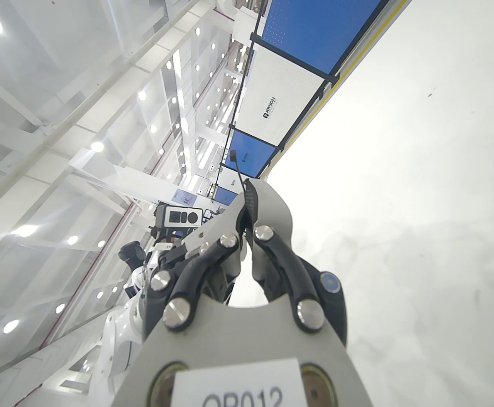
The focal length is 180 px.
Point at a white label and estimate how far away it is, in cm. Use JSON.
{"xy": [273, 383], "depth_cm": 4.6}
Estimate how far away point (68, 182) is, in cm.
349.5
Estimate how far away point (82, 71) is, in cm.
323.5
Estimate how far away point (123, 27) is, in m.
3.633
